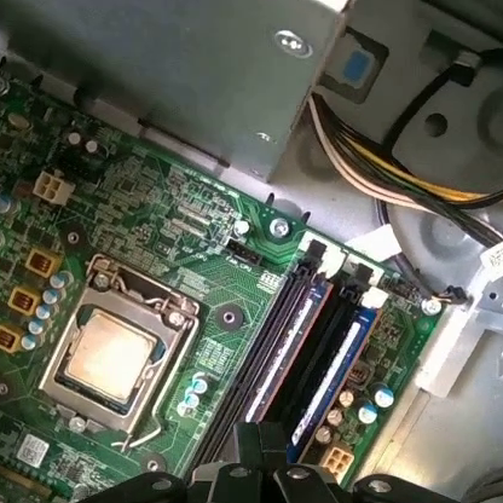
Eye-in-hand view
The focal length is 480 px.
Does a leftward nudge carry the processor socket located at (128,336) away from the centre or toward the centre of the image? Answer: away from the centre
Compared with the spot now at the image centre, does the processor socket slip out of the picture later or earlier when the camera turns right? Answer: earlier
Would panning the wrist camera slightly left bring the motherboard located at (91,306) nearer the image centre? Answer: yes
